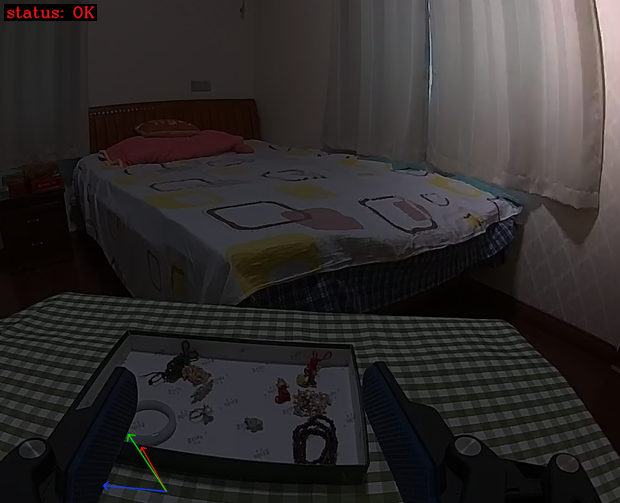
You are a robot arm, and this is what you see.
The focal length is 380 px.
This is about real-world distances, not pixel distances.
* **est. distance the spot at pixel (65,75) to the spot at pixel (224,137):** 1.18 meters.
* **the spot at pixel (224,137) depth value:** 2.40 meters.
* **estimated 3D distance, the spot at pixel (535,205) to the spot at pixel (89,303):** 1.76 meters.
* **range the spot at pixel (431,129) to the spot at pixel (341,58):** 0.73 meters.
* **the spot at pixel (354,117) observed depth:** 2.21 meters.
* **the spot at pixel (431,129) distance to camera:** 1.84 meters.
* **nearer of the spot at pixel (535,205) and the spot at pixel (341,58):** The spot at pixel (535,205).
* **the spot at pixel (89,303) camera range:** 0.66 meters.
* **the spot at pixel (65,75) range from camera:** 1.87 meters.
